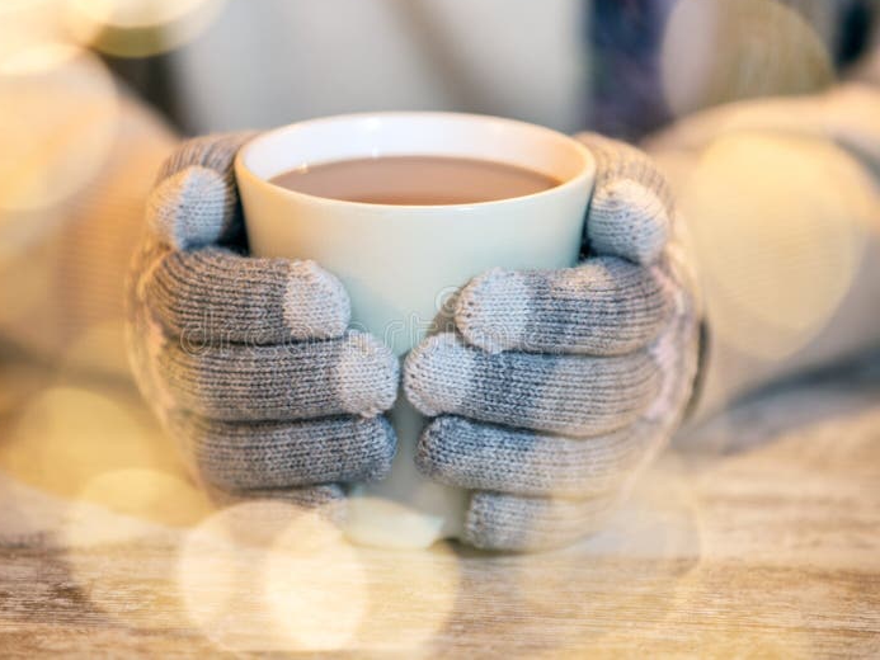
Measure the brown liquid in mug at (415, 179) for me, longest side.
8 centimeters.
How long is the mug rim in actual size?
9 centimeters.
Estimate the real-world distance between the brown liquid in mug at (415, 179) and the gray knitted glove at (564, 371).
7 centimeters.
What's the distance to the mug rim from the camera position?
36 centimeters.
the white ceramic mug at (410, 257), width
8 centimeters.
